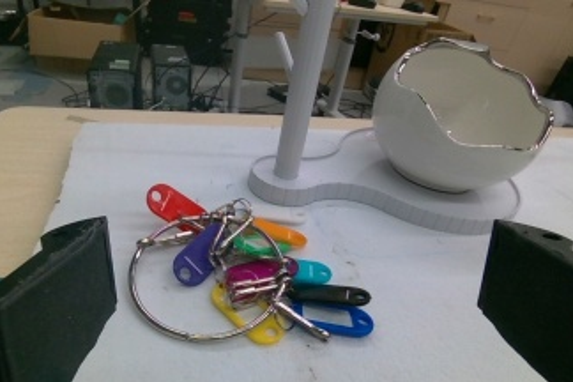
> For a two-finger grasp, how wide is the white egg-shaped bowl at <458, 124>? No need to be exact.
13cm
> closest to cam between the white egg-shaped bowl at <458, 124> and the upright post at <308, 80>?
the upright post
